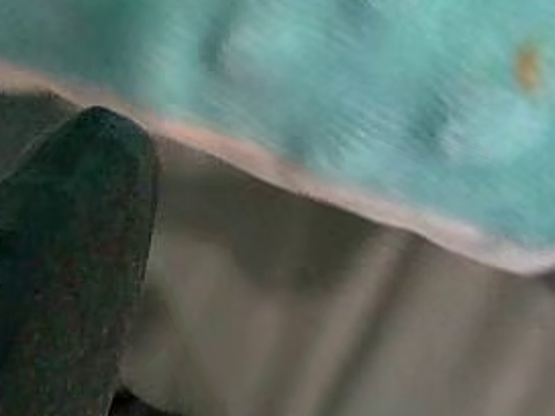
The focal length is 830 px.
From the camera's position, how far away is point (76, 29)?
0.315 feet

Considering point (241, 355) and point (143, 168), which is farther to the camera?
point (241, 355)

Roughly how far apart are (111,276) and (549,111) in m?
0.046

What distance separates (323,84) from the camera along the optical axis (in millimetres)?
80

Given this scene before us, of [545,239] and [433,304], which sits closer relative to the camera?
[545,239]

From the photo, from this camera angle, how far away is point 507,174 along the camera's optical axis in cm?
7.7

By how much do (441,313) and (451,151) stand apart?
0.078 meters

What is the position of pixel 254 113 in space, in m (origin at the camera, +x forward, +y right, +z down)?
(0.087, -0.002, -0.010)

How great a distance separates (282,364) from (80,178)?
3.59 inches

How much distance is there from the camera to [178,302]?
16.8 cm

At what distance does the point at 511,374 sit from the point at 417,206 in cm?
7.6

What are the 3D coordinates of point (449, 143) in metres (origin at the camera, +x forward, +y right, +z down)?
(0.077, 0.017, -0.006)

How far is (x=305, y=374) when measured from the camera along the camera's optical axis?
16.4cm

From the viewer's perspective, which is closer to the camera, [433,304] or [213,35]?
[213,35]

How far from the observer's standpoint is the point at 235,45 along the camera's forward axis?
0.272 feet

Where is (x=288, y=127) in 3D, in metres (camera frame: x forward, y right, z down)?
(0.085, 0.001, -0.008)

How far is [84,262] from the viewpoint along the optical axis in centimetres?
8.0

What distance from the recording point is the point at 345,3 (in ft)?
0.246

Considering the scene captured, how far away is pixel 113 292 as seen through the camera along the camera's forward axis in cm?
8.7

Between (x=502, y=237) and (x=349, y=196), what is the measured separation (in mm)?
17
